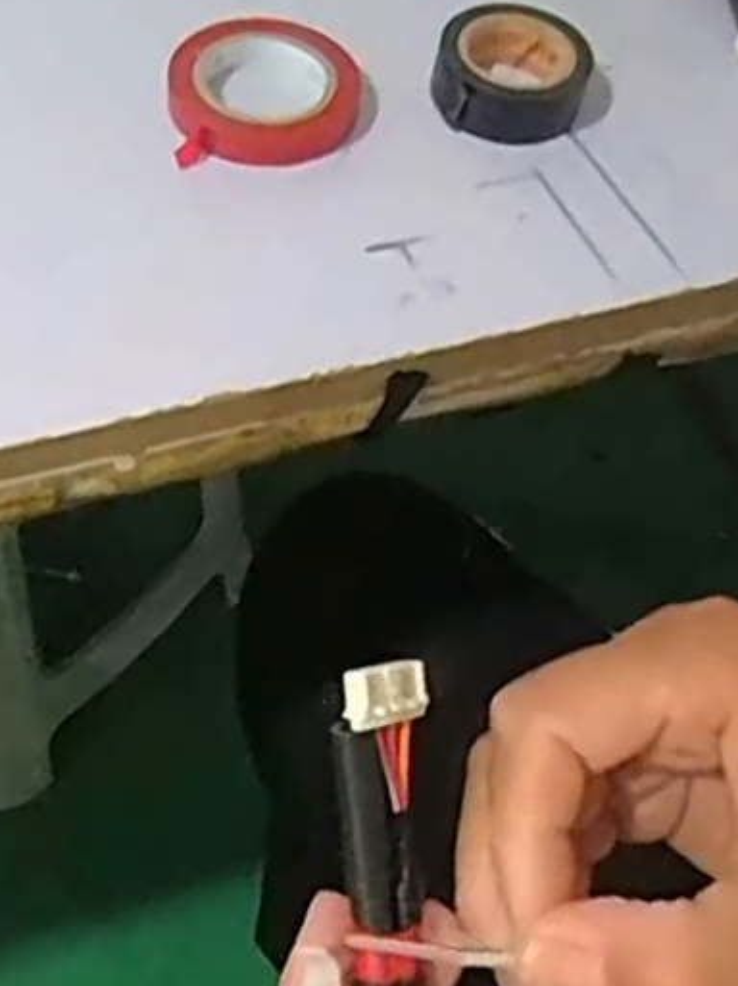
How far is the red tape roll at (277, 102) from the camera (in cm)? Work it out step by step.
Opposite edges: (166, 92), (364, 92)
Actual span: about 6.2 cm
Apparent span = 364 - 166 = 198 px
Focal length: about 1220 px
Depth = focal length * actual span / apparent span = 1220 * 6.2 / 198 = 38.2 cm
